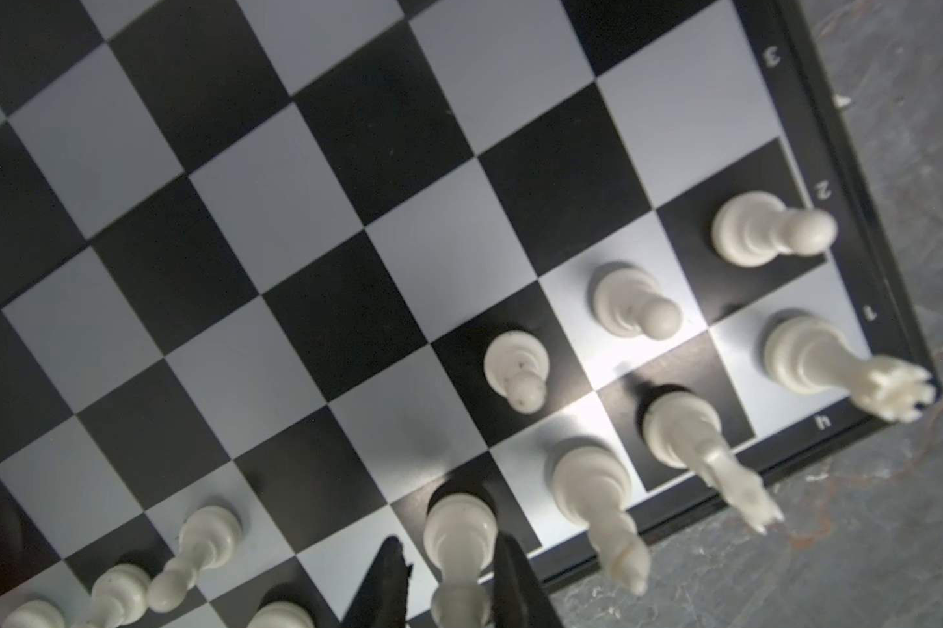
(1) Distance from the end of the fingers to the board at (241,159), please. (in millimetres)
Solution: 99 millimetres
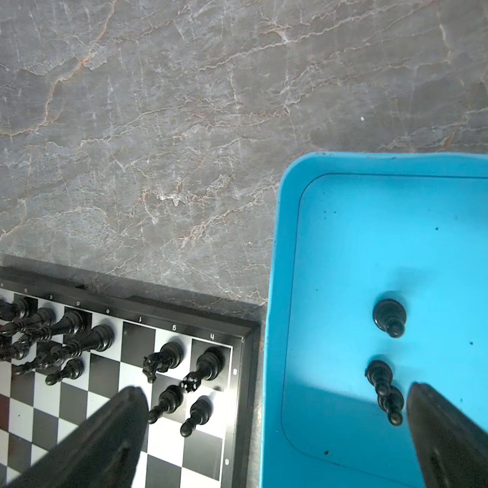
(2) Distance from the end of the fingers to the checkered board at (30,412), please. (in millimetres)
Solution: 290 millimetres
